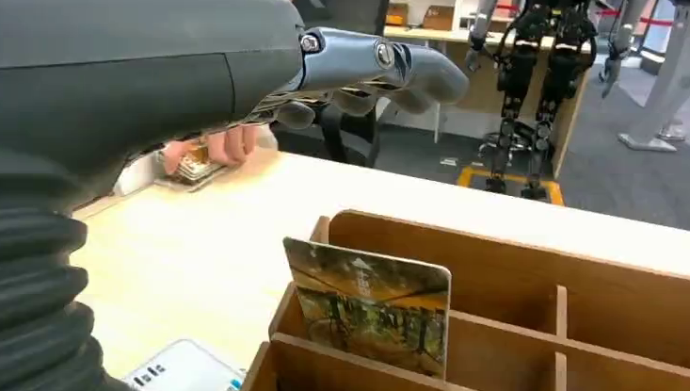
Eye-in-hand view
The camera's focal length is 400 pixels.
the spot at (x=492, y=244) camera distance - 16 cm.
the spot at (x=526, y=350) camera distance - 13 cm.
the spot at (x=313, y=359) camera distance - 14 cm.
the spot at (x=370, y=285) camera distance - 13 cm.
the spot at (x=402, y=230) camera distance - 17 cm.
